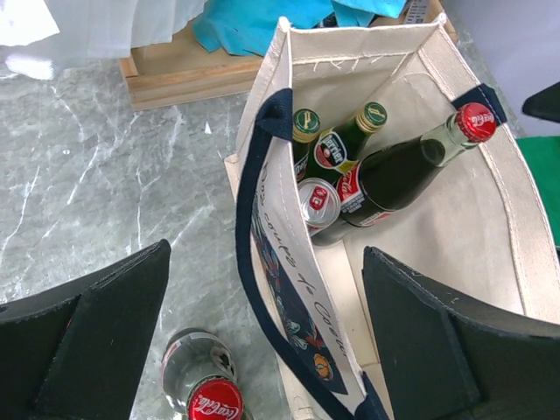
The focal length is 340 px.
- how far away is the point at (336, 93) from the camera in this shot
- About 12.6 inches.
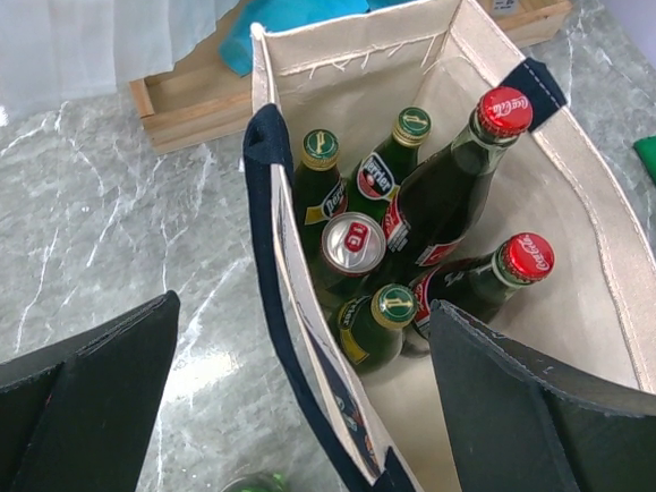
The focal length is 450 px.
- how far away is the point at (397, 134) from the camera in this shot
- About 13.4 inches.
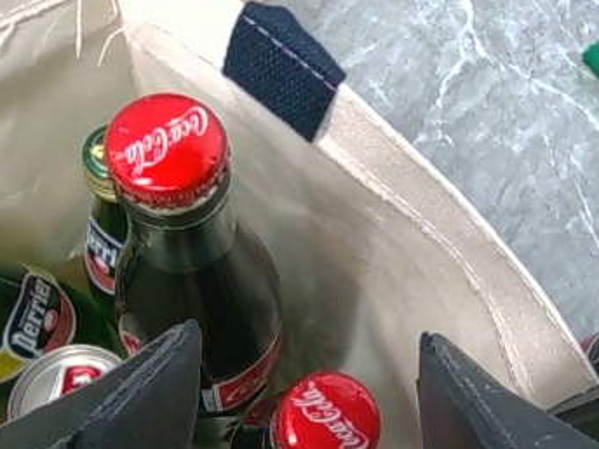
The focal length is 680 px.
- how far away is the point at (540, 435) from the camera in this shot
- About 3.4 inches.
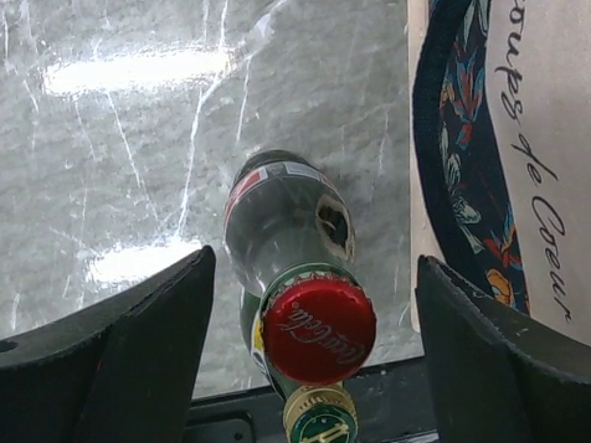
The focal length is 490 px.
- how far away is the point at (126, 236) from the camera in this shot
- About 13.8 inches.
